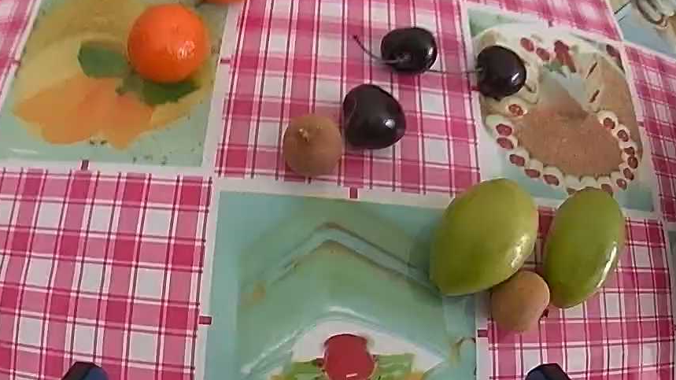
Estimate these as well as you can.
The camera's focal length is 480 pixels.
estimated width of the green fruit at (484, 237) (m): 0.038
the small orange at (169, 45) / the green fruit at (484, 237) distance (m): 0.154
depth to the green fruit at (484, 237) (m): 0.179
